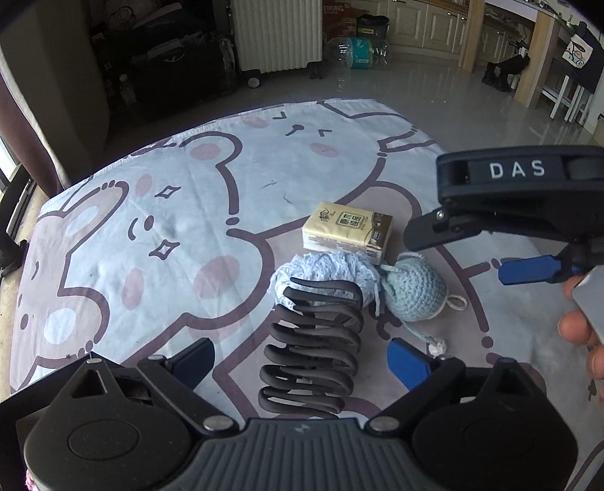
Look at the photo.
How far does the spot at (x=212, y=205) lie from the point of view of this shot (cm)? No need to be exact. 31
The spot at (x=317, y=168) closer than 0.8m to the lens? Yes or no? Yes.
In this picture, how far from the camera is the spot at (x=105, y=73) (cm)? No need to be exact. 69
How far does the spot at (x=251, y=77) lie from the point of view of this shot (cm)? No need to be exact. 89
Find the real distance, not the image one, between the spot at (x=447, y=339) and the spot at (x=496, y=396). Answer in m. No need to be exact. 0.17
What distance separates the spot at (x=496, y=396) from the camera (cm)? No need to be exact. 6
